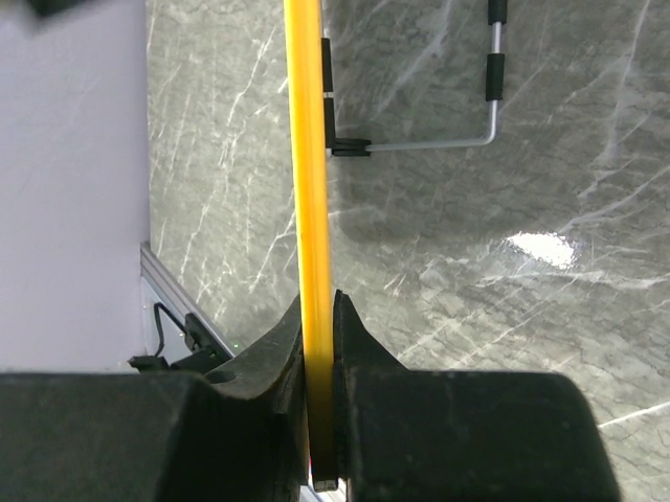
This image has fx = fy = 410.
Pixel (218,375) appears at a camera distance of 74 mm.
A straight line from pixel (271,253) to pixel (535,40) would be 326 mm long.
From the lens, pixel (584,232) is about 234 mm away.
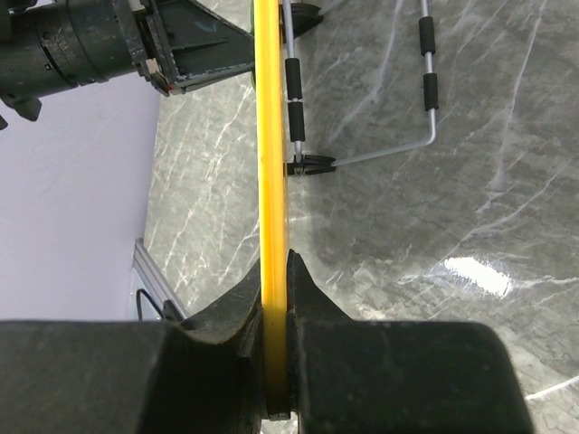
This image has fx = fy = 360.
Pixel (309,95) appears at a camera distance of 371 mm.
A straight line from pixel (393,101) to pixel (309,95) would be 103 mm long.
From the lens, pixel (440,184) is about 274 mm away.
